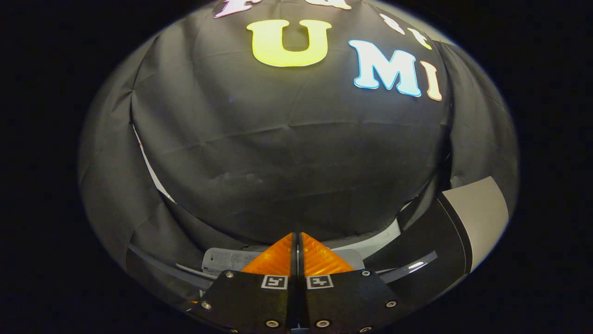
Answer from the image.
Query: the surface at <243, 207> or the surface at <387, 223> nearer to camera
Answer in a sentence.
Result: It looks like the surface at <243, 207> is nearer.
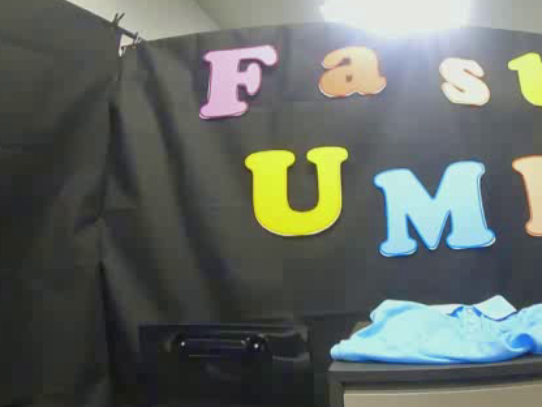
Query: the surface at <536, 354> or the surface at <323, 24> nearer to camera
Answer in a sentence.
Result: It looks like the surface at <536, 354> is nearer.
